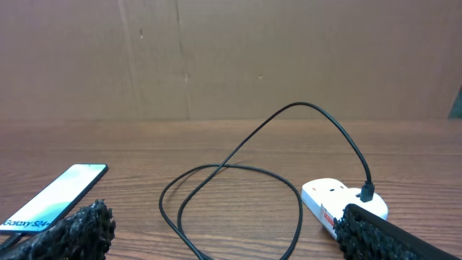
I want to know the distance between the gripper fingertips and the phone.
389mm
